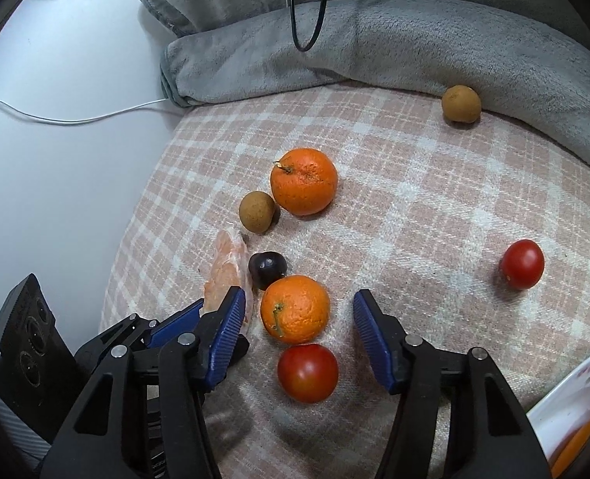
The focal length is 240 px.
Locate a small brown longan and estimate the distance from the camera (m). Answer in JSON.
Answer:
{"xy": [257, 211], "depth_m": 0.151}

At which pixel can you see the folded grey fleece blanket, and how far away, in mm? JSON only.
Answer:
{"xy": [372, 46], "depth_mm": 119}

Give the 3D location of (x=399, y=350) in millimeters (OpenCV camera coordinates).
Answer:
(36, 38, 70)

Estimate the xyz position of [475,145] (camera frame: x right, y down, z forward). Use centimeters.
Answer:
(11.6, -6.0, 11.2)

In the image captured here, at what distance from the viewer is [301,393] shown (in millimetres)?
98

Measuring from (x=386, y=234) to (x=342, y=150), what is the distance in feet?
0.220

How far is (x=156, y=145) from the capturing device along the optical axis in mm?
294

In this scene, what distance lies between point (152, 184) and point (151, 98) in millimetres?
133

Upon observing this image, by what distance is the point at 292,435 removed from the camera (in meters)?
0.111

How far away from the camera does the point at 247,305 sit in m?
0.143

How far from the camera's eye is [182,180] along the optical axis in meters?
0.231

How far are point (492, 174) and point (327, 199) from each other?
10.7cm

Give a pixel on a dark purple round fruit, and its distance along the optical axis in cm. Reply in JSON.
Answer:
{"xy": [267, 269], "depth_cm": 13.5}

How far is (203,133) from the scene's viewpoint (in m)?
0.243

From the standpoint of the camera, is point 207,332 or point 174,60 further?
point 174,60

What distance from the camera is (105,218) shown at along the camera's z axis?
10.02 inches

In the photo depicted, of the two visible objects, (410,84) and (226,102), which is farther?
(226,102)

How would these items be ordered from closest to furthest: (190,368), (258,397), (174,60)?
(190,368) → (258,397) → (174,60)

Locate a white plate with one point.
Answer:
[558,406]

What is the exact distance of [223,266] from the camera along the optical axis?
0.146m

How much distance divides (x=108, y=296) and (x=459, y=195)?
39.6cm

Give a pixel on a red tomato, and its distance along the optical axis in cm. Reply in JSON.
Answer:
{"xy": [307, 373], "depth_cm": 9.9}
